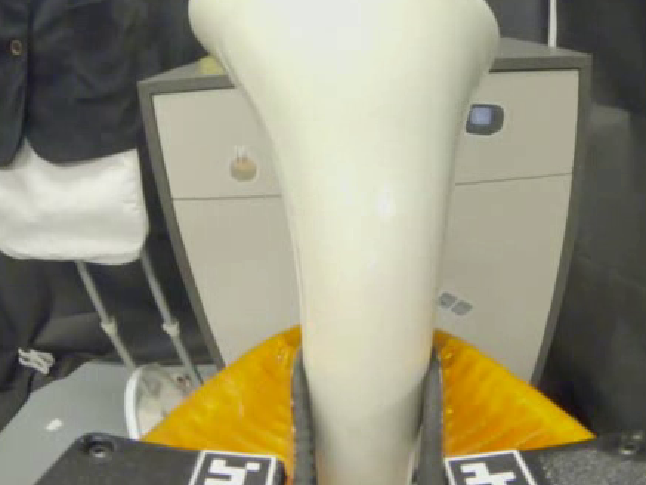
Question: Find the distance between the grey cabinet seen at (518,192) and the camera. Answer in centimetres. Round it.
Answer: 56 cm

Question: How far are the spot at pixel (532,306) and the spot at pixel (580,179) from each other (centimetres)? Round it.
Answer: 24 cm

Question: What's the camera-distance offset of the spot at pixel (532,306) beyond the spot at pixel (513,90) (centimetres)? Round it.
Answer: 19 cm

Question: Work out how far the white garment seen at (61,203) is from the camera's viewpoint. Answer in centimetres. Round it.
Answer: 64 cm

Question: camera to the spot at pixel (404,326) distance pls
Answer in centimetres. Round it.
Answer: 12 cm

